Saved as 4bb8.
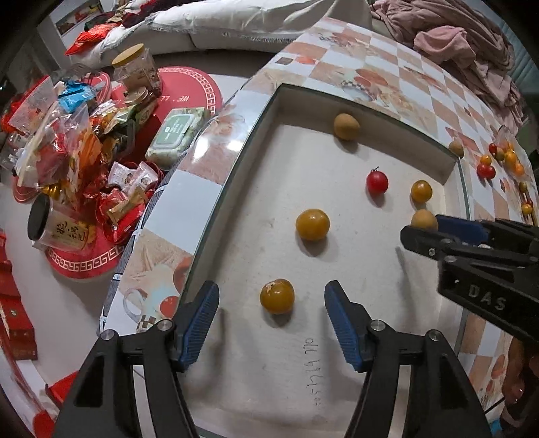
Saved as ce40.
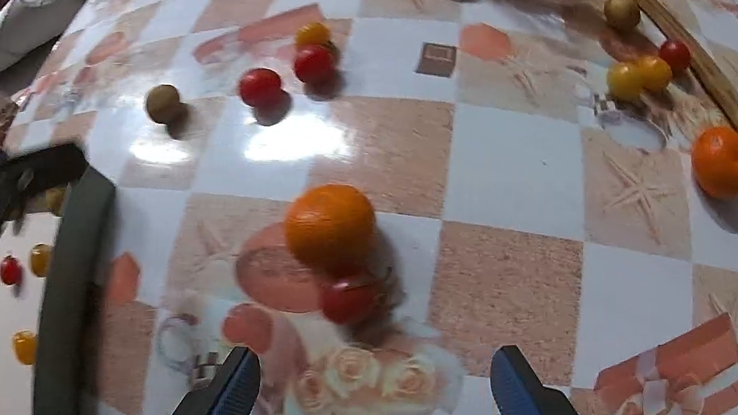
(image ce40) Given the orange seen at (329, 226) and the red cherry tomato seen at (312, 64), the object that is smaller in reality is the red cherry tomato.
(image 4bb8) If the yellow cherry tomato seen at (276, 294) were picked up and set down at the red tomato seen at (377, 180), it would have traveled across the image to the right.
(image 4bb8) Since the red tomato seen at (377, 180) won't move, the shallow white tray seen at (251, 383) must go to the right in the image to meet it.
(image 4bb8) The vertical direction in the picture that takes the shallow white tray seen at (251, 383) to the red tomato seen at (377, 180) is up.
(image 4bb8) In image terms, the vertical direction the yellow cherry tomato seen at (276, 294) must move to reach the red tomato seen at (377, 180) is up.
